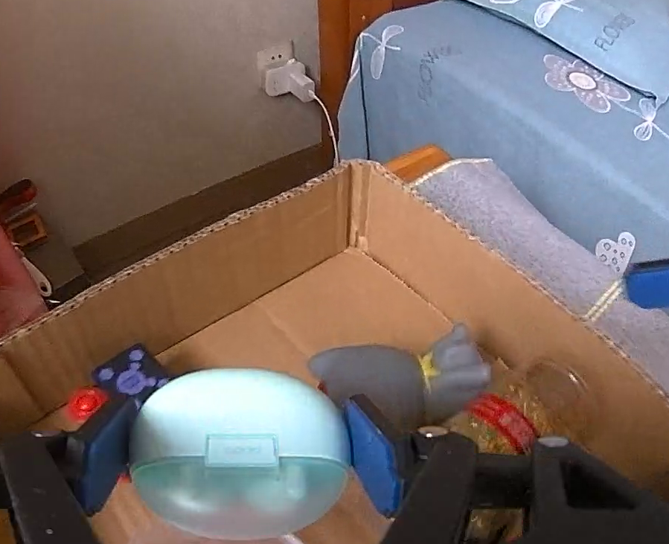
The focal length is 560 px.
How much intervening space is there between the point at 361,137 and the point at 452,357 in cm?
81.1

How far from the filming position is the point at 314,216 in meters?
0.302

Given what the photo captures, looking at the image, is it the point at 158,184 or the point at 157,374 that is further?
the point at 158,184

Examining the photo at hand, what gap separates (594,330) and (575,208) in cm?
51.5

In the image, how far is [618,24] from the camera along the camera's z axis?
0.777 m

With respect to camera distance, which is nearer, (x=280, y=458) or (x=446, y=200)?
(x=280, y=458)

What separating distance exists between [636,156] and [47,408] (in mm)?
710

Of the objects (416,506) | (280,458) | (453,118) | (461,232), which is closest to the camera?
(416,506)

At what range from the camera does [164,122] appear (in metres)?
0.982

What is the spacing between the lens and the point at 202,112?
1.026 m

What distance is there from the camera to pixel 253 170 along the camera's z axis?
3.926ft

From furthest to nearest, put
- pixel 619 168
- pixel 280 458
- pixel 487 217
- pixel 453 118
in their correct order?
pixel 453 118, pixel 619 168, pixel 487 217, pixel 280 458

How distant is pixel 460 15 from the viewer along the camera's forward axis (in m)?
0.896

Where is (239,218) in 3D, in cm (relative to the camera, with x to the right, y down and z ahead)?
(-4.6, -2.6, 26.7)

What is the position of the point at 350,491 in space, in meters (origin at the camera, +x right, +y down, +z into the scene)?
(0.009, 0.096, 0.230)

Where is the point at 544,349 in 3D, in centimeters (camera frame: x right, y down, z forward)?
(10.0, 3.6, 24.6)

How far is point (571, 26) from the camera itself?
79.3cm

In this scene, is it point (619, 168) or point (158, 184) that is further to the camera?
point (158, 184)

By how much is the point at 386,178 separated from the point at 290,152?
3.171 ft

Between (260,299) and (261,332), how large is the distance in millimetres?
23

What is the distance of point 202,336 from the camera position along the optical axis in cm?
29.1

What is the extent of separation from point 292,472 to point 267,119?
3.559 feet

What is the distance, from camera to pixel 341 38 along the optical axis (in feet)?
3.043
